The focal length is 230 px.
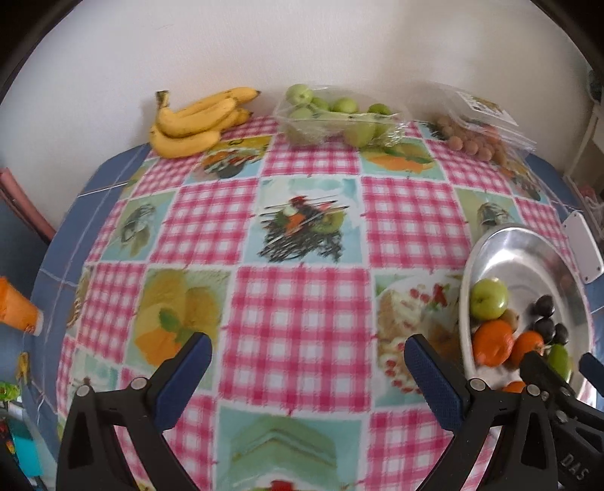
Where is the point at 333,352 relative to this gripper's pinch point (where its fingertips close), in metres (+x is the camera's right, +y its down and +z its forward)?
(0.021, 0.033, 0.041)

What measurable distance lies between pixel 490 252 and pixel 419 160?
0.533ft

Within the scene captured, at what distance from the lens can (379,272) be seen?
0.200m

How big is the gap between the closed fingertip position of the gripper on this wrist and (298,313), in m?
0.060

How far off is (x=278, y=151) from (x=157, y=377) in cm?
31.0

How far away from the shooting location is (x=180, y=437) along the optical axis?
138 mm

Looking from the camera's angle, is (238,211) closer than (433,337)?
No

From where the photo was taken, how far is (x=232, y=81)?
30.6 cm

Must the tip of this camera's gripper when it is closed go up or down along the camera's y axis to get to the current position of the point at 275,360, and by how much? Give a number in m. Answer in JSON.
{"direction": "down", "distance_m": 0.040}

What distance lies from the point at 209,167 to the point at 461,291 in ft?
1.133

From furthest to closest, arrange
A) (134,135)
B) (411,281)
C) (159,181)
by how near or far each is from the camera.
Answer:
(134,135), (159,181), (411,281)

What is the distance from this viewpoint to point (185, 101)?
324mm

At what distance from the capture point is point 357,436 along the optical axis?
0.449 feet

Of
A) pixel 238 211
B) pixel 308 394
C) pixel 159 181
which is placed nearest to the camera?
pixel 308 394

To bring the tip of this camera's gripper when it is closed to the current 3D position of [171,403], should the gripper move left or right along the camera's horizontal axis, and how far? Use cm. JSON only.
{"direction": "left", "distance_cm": 4.8}

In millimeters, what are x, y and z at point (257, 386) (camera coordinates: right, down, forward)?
(-38, 95, 162)

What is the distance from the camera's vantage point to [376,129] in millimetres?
247

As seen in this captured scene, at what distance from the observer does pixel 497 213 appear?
219 mm

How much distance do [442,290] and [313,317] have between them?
0.120m

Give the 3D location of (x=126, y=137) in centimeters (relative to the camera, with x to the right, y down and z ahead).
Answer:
(-45.5, -32.5, 38.6)

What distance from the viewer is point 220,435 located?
14.2 centimetres

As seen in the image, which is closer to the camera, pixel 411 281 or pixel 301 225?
pixel 411 281

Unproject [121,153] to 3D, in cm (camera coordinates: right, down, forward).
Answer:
(-49.1, -29.8, 41.7)

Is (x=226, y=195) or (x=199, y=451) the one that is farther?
(x=226, y=195)

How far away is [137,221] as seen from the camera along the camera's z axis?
0.880ft

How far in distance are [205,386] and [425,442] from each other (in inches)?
7.35

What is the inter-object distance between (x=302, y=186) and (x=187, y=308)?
182mm
